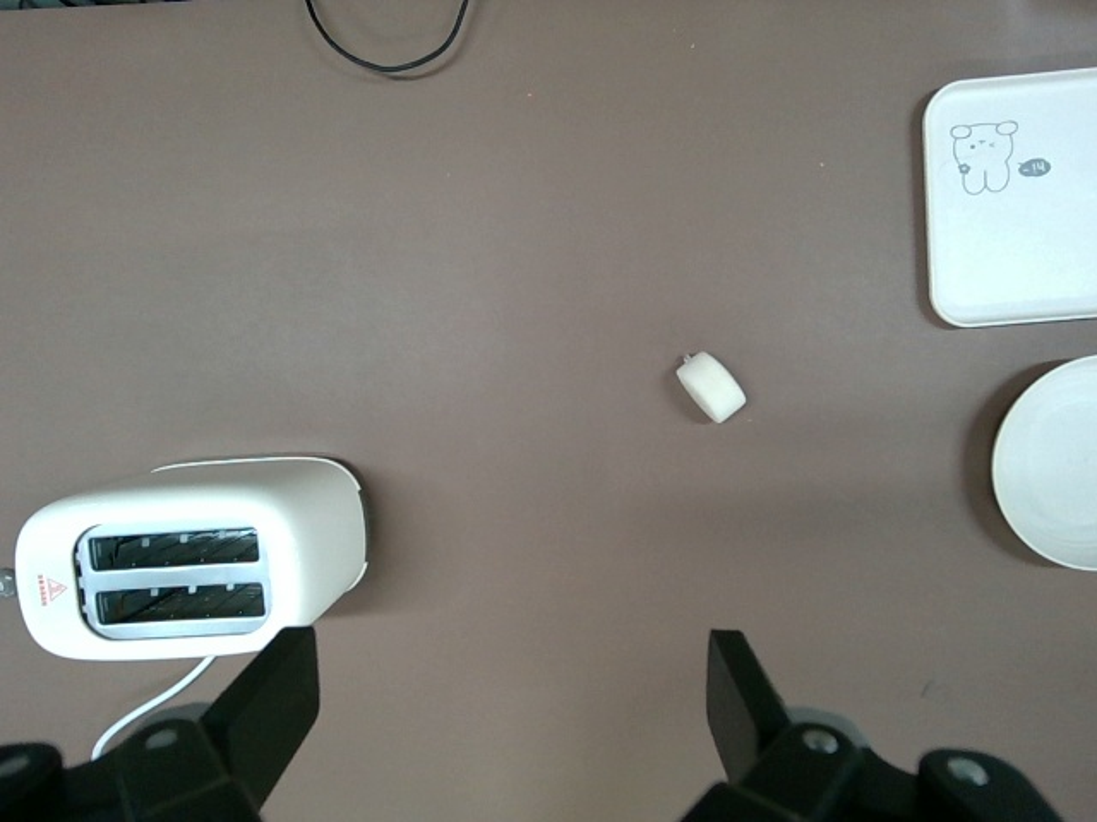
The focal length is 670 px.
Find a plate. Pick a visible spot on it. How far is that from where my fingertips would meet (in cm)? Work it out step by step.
Where the fingertips would meet: pixel (512, 669), depth ≈ 16.4 cm
Plate: pixel (1056, 463), depth ≈ 61.8 cm
Ahead = object depth − fingertip depth = 61.8 − 16.4 = 45.4 cm
Right of the fingertips ≈ 48.2 cm
Down from the fingertips ≈ -2.0 cm
Distance = √(ahead² + right² + down²) = √(45.4² + 48.2² + (-2.0)²) = 66.2 cm
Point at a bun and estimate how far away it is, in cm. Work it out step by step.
Position in the image: (710, 386)
Edges: (685, 355), (734, 413)
Span in pixels = √((734 − 685)² + (413 − 355)²) = 76 px
Actual span ≈ 6.8 cm
Distance from the camera = focal length × actual span ÷ span in pixels = 670 × 6.8 ÷ 76 = 59.9 cm
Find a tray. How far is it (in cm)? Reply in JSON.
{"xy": [1027, 223], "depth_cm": 60.7}
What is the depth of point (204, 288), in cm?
62.9
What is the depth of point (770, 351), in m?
0.623
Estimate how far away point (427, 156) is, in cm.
61.7
